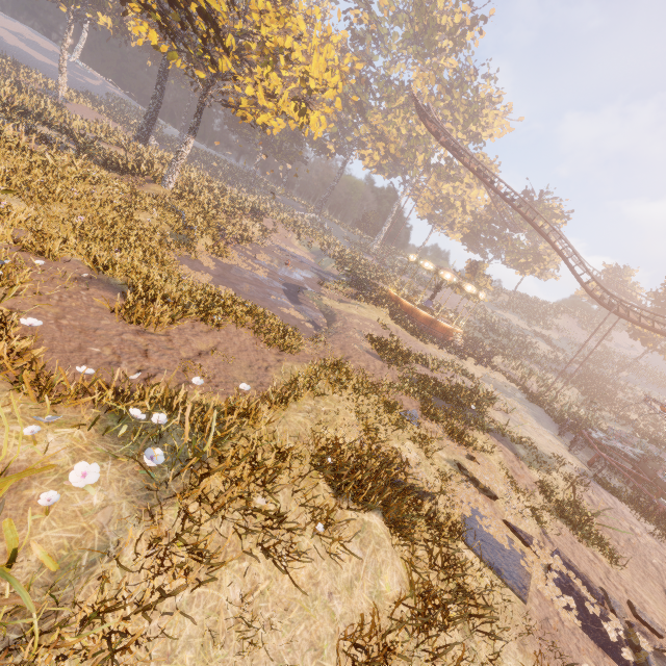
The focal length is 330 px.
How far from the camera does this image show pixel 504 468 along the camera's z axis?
34.1 feet

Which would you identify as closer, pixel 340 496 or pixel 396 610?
pixel 396 610

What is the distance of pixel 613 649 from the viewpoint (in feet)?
19.9

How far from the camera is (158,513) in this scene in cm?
378

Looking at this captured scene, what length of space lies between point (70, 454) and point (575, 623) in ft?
29.3

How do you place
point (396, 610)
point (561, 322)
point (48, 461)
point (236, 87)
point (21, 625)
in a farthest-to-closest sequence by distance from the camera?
1. point (561, 322)
2. point (236, 87)
3. point (396, 610)
4. point (48, 461)
5. point (21, 625)

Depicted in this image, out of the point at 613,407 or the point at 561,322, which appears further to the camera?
the point at 561,322

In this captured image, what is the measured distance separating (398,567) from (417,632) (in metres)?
0.85

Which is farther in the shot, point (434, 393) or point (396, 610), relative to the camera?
point (434, 393)

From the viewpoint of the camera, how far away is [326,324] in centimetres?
1706

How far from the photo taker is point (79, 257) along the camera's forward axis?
9055 millimetres

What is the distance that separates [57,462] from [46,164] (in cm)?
1731

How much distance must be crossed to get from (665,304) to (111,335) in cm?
5688

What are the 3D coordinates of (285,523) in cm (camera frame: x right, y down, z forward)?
(-66, 265, 462)

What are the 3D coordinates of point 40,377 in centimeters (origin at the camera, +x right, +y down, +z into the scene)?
(-407, 61, 462)

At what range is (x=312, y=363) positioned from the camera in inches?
406

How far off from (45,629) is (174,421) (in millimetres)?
2521

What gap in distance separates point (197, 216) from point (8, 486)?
61.8 feet

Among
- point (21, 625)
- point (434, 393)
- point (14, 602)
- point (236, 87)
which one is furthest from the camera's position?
point (236, 87)

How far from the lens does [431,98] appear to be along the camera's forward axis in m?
49.8

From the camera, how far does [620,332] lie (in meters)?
68.5

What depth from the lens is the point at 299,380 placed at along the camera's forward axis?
26.0 ft

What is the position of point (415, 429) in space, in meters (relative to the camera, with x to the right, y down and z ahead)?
(2.42, 2.82, 9.74)
